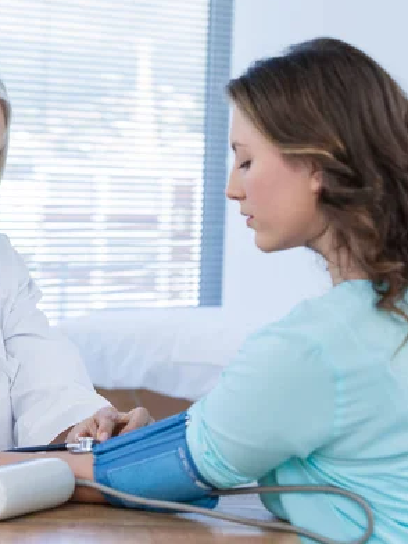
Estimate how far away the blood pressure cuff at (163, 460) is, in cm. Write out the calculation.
Endpoints: (95, 481), (207, 481)
Actual span ≈ 12.8 cm
Span in the image = 207 - 95 = 112 px
Focal length ≈ 1030 px
Distance from the camera = focal length × actual span / span in the image = 1030 × 12.8 / 112 = 117.7 cm
